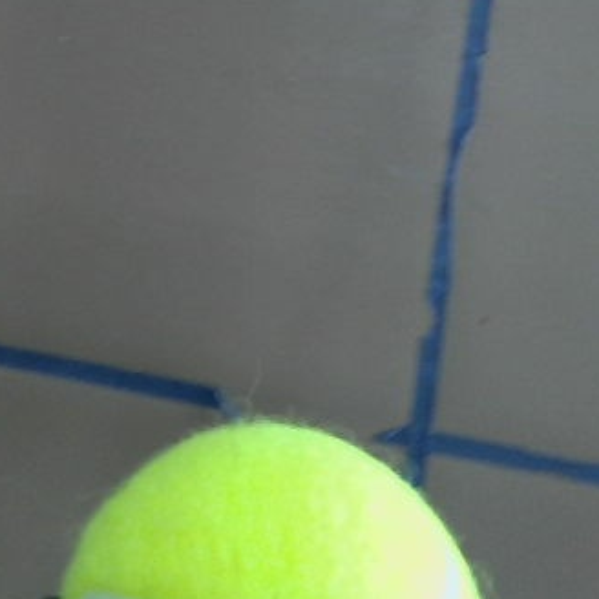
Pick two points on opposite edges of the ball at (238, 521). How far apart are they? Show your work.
Real size ≈ 6.2 cm
Edges: (90, 521), (441, 521)
Size in the image = 441 - 90 = 351 px
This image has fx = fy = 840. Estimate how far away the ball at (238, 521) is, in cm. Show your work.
Distance from the camera = focal length * real size / size in the image = 840 * 6.2 / 351 = 14.8 cm
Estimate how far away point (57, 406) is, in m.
0.387
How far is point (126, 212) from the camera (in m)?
0.396
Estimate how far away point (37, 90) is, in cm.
40.6
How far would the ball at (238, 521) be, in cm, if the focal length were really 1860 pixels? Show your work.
Distance from the camera = focal length * real size / size in the image = 1860 * 6.2 / 351 = 32.9 cm
